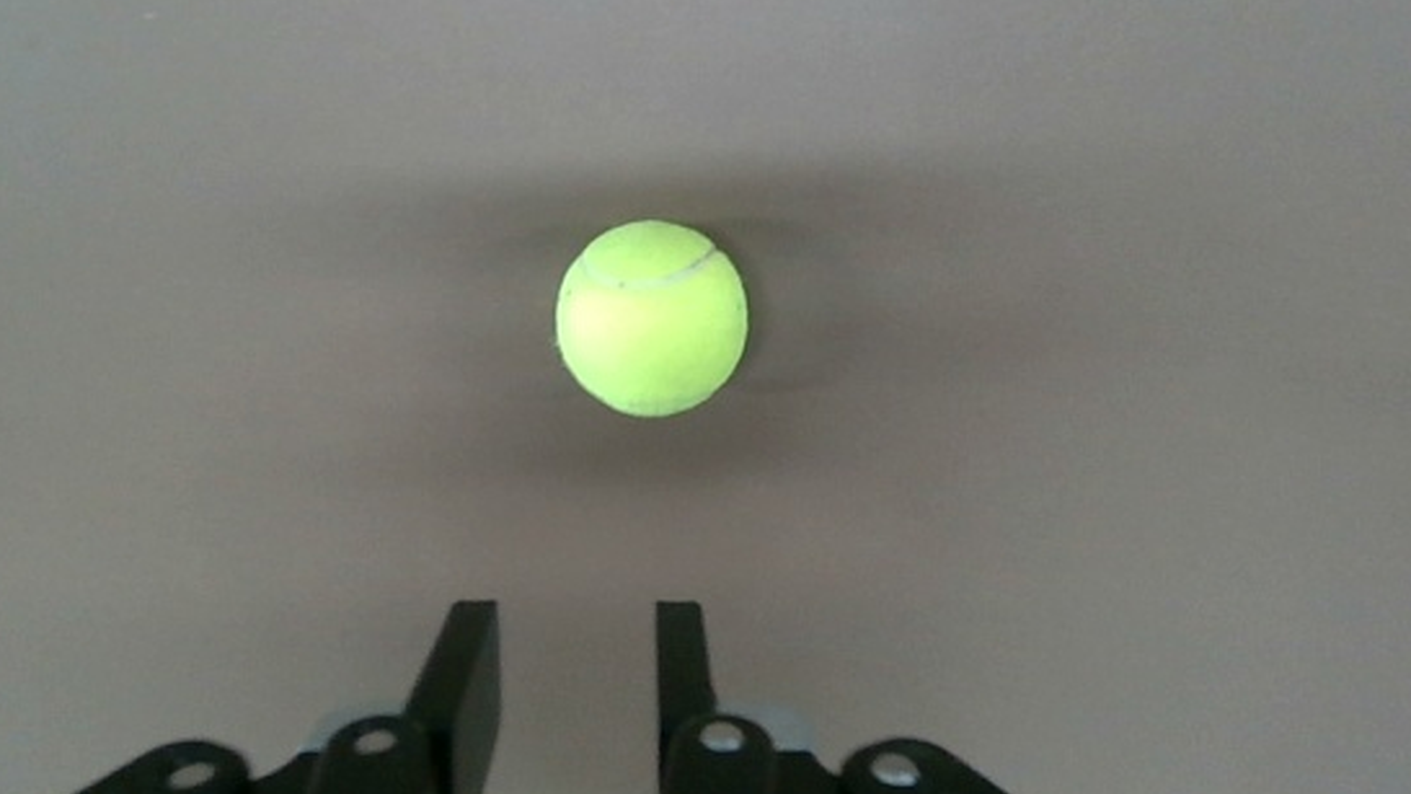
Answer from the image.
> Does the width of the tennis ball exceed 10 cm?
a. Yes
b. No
b.
